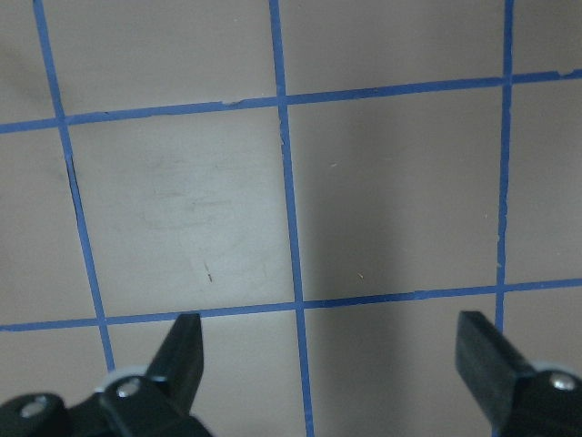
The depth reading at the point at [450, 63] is 444 millimetres.
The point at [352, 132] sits 460 millimetres from the camera.
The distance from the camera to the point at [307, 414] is 543 millimetres.
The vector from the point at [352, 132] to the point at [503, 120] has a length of 163 millimetres.
